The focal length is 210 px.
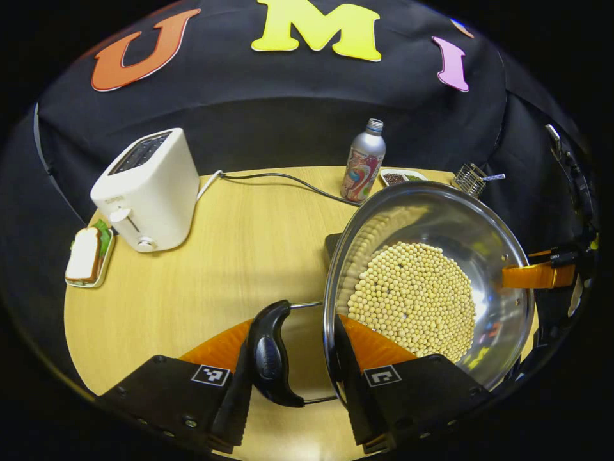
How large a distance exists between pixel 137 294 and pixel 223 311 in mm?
154

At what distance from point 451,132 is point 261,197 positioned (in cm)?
69.2

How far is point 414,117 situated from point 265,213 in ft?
1.80

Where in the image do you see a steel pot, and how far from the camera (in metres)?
(430, 288), 0.176 metres

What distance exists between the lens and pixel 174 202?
0.867ft

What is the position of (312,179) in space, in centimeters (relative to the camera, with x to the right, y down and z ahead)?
(1.2, -12.5, 43.2)

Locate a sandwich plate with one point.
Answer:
[87,256]

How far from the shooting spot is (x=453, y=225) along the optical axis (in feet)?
0.63

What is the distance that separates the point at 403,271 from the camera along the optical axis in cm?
18.6

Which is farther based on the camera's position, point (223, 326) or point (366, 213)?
point (223, 326)

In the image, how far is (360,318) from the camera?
154 mm

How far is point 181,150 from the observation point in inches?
11.51

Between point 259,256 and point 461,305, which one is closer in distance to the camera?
point 461,305

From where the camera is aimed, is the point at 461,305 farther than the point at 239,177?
No

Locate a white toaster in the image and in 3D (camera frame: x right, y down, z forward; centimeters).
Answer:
[148, 192], at (-19.5, -5.5, 19.4)

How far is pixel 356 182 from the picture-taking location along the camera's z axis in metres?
0.34

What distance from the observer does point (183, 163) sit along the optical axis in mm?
302

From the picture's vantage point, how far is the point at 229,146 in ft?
1.45

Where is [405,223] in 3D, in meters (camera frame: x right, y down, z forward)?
(0.102, -0.009, 0.195)

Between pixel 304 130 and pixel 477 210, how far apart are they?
43.4cm
